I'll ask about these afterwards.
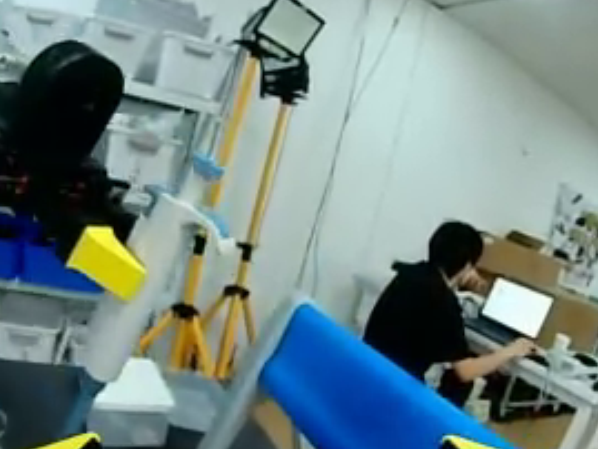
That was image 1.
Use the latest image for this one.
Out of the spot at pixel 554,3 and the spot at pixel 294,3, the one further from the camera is the spot at pixel 554,3.
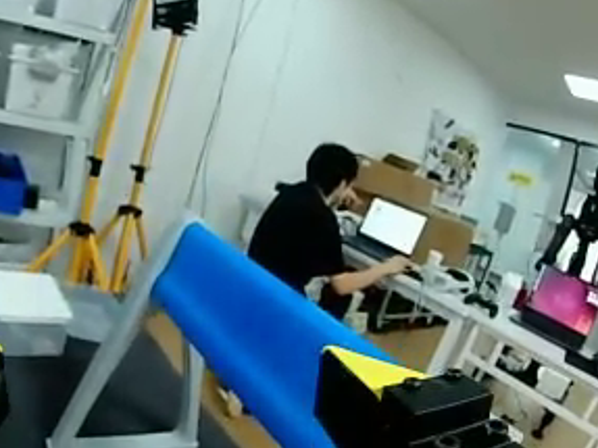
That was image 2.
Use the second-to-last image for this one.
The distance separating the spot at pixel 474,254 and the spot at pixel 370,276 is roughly 89 cm.
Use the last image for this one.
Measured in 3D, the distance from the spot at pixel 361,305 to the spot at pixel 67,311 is 287 cm.
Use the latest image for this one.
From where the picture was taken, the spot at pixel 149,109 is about 231 cm away.
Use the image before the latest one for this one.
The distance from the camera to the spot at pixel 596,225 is 432 cm.
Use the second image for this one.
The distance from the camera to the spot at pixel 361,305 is 323 cm.
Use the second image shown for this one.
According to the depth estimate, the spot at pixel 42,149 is 201 cm from the camera.
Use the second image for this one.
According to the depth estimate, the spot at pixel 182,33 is 187 cm from the camera.
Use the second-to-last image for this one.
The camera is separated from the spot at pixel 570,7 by 228 cm.
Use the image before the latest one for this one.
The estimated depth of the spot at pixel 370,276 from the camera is 255 cm.
